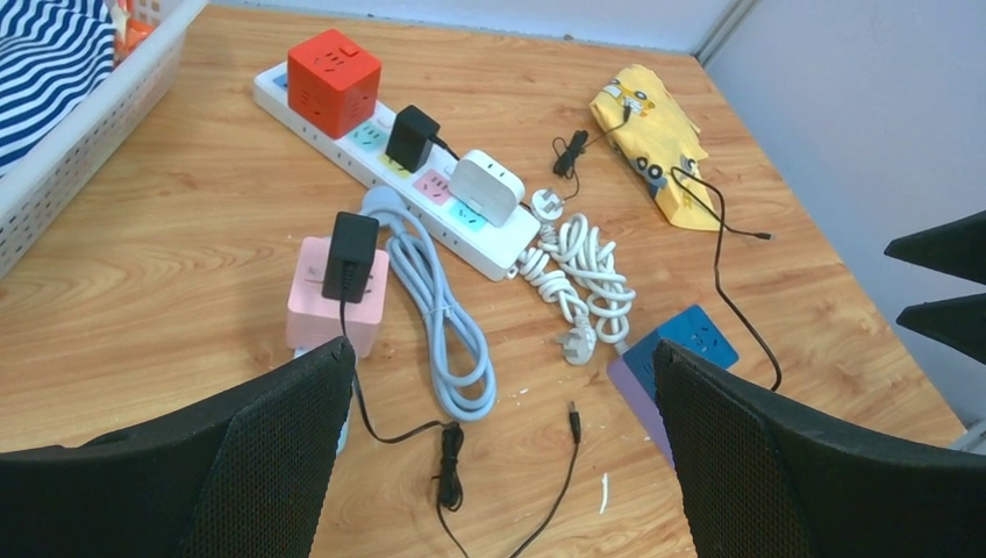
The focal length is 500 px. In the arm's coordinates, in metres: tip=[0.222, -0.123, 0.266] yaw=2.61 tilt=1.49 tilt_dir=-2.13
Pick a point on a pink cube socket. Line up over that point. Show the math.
Pink cube socket: at (313, 310)
Spot straight below the gripper: (373, 507)
Error right in the picture ~ -0.066 m
Error up in the picture ~ 0.095 m
Picture right, in the arm's axes = (cos(yaw), sin(yaw)) = (cos(2.61), sin(2.61)) = (-0.862, 0.507)
Picture up, in the arm's axes = (-sin(yaw), cos(yaw)) = (-0.507, -0.862)
Move = error right * picture right + error up * picture up = -0.066 * (-0.862, 0.507) + 0.095 * (-0.507, -0.862) = (0.009, -0.115) m
Goal = tip + move = (0.222, -0.123) + (0.009, -0.115) = (0.231, -0.238) m
Length of the move = sqrt(0.009**2 + (-0.115)**2) = 0.115 m
Lined up before moving (within 0.02 m)? 0.115 >= 0.02, so no
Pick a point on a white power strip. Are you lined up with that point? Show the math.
White power strip: at (487, 244)
Spot straight below the gripper: (373, 507)
Error right in the picture ~ 0.064 m
Error up in the picture ~ 0.227 m
Picture right, in the arm's axes = (cos(yaw), sin(yaw)) = (cos(2.61), sin(2.61)) = (-0.862, 0.507)
Picture up, in the arm's axes = (-sin(yaw), cos(yaw)) = (-0.507, -0.862)
Move = error right * picture right + error up * picture up = 0.064 * (-0.862, 0.507) + 0.227 * (-0.507, -0.862) = (-0.170, -0.163) m
Goal = tip + move = (0.222, -0.123) + (-0.170, -0.163) = (0.052, -0.286) m
Length of the move = sqrt((-0.170)**2 + (-0.163)**2) = 0.236 m
Lined up (within 0.02 m)? 0.236 >= 0.02, so no
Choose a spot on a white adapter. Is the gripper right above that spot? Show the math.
White adapter: at (484, 185)
Spot straight below the gripper: (373, 507)
Error right in the picture ~ 0.045 m
Error up in the picture ~ 0.257 m
Picture right, in the arm's axes = (cos(yaw), sin(yaw)) = (cos(2.61), sin(2.61)) = (-0.862, 0.507)
Picture up, in the arm's axes = (-sin(yaw), cos(yaw)) = (-0.507, -0.862)
Move = error right * picture right + error up * picture up = 0.045 * (-0.862, 0.507) + 0.257 * (-0.507, -0.862) = (-0.169, -0.199) m
Goal = tip + move = (0.222, -0.123) + (-0.169, -0.199) = (0.053, -0.322) m
Length of the move = sqrt((-0.169)**2 + (-0.199)**2) = 0.261 m
Lined up (within 0.02 m)? 0.261 >= 0.02, so no
